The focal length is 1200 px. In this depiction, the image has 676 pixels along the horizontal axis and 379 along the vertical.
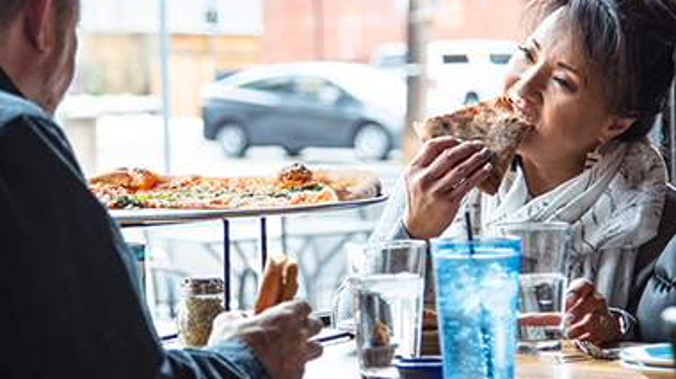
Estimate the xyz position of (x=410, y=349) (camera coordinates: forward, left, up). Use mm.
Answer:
(1576, -93, -207)

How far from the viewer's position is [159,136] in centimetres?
289

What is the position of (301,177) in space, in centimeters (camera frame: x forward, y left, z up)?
(246, 7, 3)

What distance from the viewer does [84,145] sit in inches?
108

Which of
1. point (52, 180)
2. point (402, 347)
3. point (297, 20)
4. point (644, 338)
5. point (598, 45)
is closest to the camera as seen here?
point (52, 180)

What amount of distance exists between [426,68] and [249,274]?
3.75ft

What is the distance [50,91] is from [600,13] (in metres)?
1.22

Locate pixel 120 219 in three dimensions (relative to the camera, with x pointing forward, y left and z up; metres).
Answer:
(1.74, 0.32, -0.04)

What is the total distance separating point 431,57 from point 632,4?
118 cm

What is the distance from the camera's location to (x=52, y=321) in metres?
1.16

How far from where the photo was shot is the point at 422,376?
1438 millimetres

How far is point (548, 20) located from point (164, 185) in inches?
32.4

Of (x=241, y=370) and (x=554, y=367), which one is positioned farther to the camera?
(x=554, y=367)

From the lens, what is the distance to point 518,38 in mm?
2539

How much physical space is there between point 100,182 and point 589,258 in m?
0.93

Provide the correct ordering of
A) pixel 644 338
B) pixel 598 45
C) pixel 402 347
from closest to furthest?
pixel 402 347 < pixel 644 338 < pixel 598 45

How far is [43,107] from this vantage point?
1.47 m

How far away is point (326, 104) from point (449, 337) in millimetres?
2481

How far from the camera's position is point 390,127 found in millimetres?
3767

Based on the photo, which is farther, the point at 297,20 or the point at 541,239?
the point at 297,20

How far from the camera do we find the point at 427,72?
3.53 m

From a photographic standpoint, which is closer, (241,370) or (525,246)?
(241,370)

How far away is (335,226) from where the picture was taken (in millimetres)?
4396
